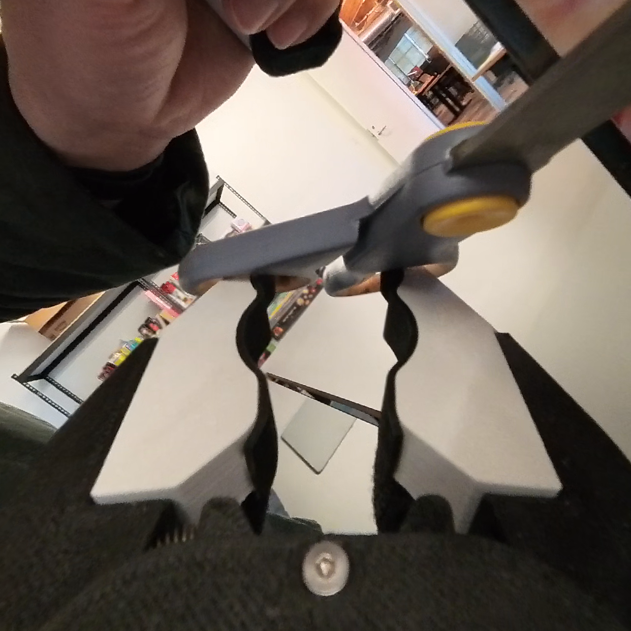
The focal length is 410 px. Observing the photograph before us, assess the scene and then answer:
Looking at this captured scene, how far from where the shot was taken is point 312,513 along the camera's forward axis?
539 mm

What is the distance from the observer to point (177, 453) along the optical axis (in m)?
0.071

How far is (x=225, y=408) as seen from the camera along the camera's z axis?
0.078 m

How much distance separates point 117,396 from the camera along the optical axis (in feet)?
0.268

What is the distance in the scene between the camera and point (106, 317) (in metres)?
4.194

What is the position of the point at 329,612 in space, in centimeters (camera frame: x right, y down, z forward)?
(0.2, 3.3, 5.0)

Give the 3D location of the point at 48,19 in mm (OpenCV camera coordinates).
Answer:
(-67, -75, 100)

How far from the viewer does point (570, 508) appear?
61mm

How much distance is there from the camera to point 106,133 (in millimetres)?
144

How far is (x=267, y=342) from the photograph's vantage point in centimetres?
11.2

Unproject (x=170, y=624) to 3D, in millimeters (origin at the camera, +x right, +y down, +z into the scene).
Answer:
(-16, 34, 49)

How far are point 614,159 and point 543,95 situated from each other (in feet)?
0.212

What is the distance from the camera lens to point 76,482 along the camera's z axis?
68 mm
